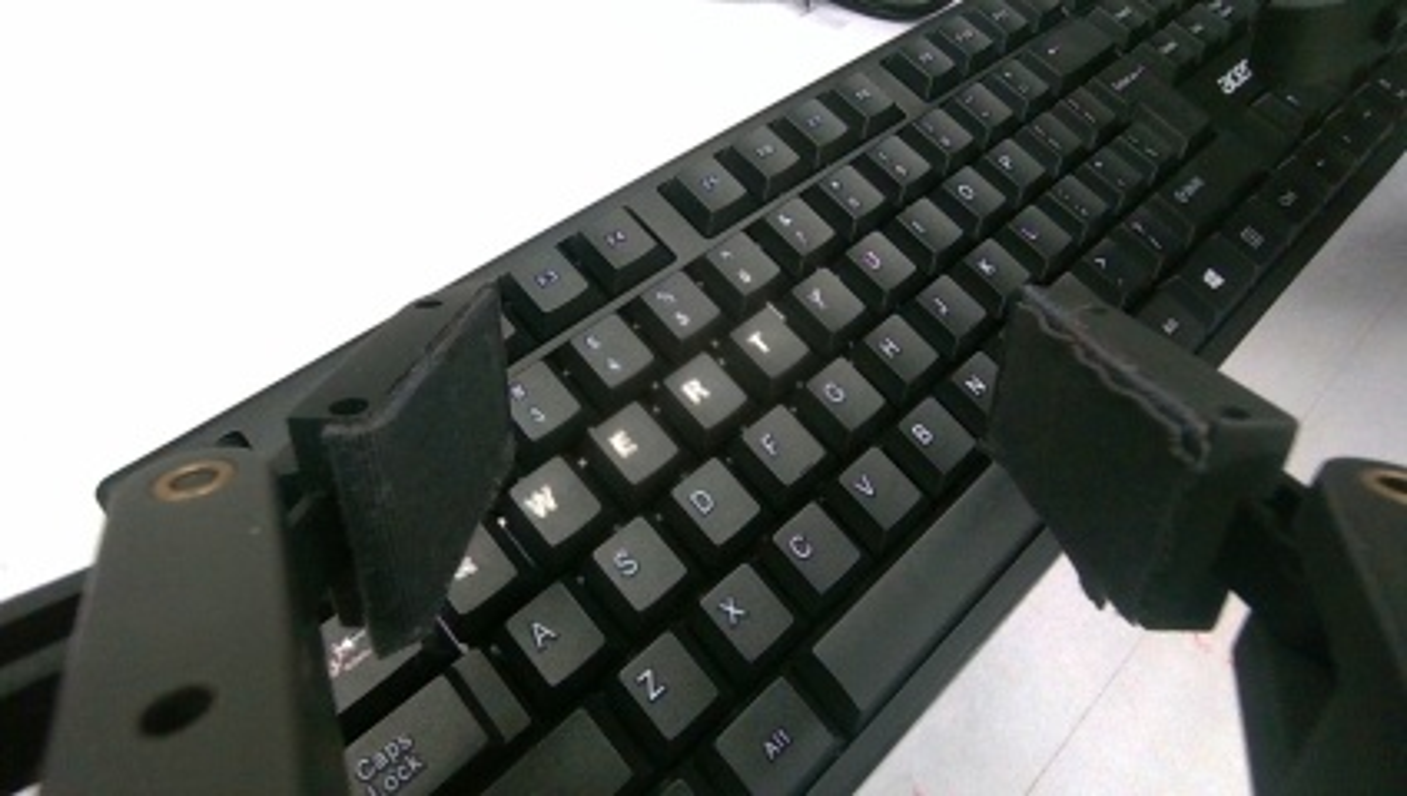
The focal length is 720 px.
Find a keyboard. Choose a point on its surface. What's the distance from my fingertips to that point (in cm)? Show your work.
Where the fingertips would meet: at (735, 367), depth ≈ 10.8 cm
Keyboard: at (758, 545), depth ≈ 14.0 cm
Forward = object depth - fingertip depth = 14.0 - 10.8 = 3.2 cm
Right of the fingertips ≈ 0.6 cm
Down from the fingertips ≈ 3.3 cm
Distance = √(forward² + right² + down²) = √(3.2² + 0.6² + 3.3²) = 4.6 cm
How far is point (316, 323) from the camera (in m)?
0.165
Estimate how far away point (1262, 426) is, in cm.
7.0
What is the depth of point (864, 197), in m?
0.178
